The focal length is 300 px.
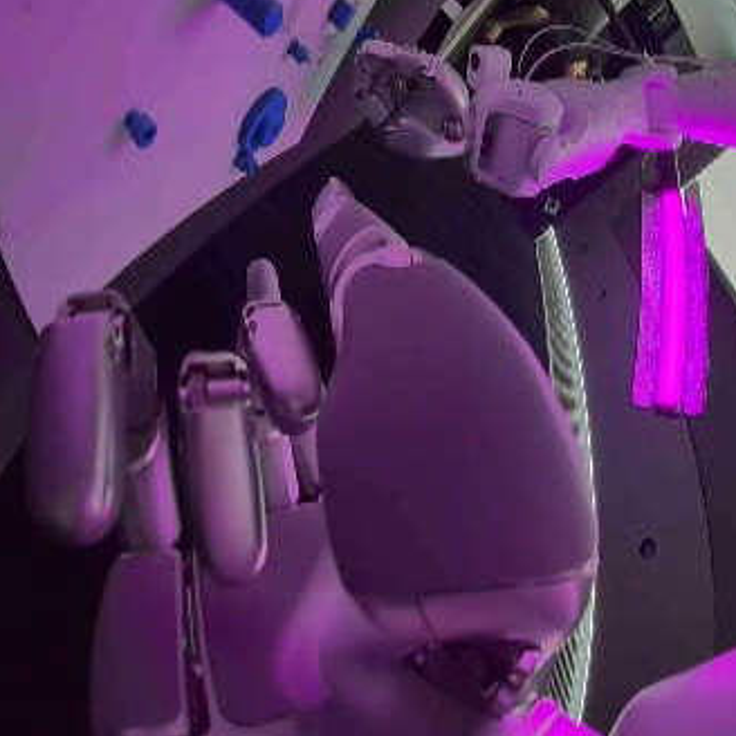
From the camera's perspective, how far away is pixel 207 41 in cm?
11.0

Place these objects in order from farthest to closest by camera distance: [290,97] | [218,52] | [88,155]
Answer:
[290,97] → [218,52] → [88,155]

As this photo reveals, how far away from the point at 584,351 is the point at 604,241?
76.0 centimetres

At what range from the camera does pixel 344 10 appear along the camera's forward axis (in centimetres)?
19.5

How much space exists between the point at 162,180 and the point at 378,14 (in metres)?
0.328

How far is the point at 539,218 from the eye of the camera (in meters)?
2.367

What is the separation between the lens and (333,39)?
0.245 meters

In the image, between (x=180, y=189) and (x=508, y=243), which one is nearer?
(x=180, y=189)

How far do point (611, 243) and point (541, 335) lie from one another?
2.544 feet

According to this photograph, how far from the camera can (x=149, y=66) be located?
0.287ft

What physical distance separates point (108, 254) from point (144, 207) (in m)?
0.041

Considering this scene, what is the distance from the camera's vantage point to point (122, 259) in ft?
0.633

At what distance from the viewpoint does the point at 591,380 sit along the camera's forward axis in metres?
1.564

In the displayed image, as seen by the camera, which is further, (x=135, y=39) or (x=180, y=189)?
(x=180, y=189)

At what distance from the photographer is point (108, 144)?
0.099m

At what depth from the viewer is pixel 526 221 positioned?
2.410 metres

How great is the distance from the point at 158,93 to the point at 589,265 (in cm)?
251.1

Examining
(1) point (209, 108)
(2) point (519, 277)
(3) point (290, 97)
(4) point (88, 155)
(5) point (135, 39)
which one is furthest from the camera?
(2) point (519, 277)

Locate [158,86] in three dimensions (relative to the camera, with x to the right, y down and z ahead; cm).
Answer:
(-10.7, -11.3, 10.3)

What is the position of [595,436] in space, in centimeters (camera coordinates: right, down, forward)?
(125.1, 33.2, 141.5)

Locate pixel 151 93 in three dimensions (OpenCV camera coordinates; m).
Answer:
(-0.109, -0.109, 0.102)

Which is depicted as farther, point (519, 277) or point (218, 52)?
point (519, 277)

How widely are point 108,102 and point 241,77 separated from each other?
12.1 centimetres
